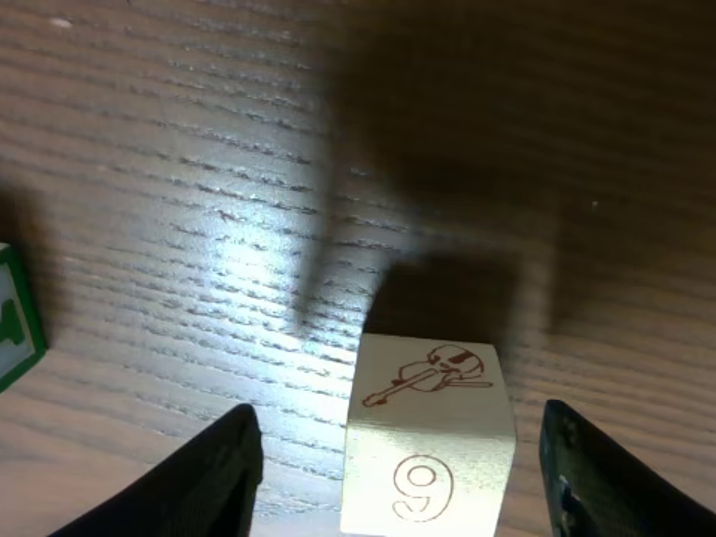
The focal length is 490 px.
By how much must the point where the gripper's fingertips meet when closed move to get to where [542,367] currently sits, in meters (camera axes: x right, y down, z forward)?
(0.037, -0.011, 0.016)

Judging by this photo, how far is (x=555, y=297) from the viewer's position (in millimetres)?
103

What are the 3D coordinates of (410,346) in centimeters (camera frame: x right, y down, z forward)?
(1.2, 1.7, 10.6)

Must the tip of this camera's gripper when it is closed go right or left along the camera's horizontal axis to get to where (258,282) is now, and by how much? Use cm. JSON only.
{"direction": "left", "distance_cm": 2.8}

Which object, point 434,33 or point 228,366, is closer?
point 434,33

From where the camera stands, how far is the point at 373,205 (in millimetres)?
99

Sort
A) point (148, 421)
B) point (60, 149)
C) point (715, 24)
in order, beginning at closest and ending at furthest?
point (715, 24) → point (60, 149) → point (148, 421)

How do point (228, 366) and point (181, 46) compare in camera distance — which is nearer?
point (181, 46)

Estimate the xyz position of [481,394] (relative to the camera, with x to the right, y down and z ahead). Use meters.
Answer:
(0.024, 0.024, 0.092)

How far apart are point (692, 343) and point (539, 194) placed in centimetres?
5.2

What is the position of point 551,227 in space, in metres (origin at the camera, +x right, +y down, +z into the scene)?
(0.040, -0.008, 0.097)

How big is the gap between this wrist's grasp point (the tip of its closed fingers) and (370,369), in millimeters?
15

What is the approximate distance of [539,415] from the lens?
4.57 inches

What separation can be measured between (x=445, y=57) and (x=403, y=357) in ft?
0.195

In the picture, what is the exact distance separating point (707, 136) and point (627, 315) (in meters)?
0.040

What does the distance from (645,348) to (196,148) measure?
106 millimetres

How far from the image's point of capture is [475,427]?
0.273 feet

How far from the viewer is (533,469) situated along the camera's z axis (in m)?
0.123

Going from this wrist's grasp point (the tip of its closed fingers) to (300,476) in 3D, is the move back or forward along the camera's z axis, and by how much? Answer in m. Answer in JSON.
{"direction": "forward", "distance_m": 0.036}

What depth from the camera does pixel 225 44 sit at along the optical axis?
0.291 ft

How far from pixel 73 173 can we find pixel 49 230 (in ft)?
0.049

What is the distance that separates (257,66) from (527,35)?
0.049 metres

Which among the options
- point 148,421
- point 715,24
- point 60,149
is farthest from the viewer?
point 148,421

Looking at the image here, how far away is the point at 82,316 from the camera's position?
116mm

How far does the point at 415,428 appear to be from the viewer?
0.083 m

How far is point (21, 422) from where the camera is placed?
5.17 inches

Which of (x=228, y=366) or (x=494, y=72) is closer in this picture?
(x=494, y=72)
